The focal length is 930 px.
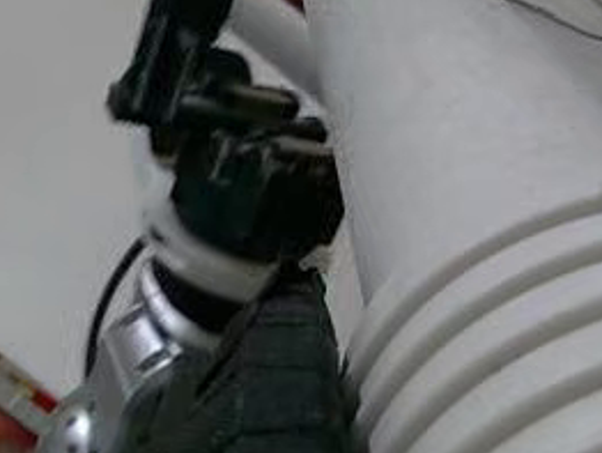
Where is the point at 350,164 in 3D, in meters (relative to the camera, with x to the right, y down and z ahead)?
(0.007, -0.009, 0.136)

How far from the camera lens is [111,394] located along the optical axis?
0.321 metres

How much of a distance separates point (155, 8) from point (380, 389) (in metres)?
0.248

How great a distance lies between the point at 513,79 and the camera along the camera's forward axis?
0.123 meters

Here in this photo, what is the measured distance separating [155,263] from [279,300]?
0.205 m

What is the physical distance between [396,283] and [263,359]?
0.014 m

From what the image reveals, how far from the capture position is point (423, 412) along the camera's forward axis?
0.071 meters

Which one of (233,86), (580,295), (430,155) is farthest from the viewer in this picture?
(233,86)

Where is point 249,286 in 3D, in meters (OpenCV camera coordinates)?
(-0.016, 0.019, 0.291)

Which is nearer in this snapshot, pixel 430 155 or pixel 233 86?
pixel 430 155

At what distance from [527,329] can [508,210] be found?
0.061 feet

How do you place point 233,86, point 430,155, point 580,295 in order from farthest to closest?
point 233,86 → point 430,155 → point 580,295

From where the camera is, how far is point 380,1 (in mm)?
166

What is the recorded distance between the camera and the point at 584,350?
0.066 m

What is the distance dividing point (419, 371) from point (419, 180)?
3.8 cm

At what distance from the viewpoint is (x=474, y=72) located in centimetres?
12.8

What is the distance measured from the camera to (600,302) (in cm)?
6.9

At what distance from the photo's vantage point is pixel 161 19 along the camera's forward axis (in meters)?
0.297

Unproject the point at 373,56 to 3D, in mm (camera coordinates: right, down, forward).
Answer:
(12, -28, 150)

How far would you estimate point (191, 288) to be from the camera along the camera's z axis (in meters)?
0.293

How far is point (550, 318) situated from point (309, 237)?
0.217 m
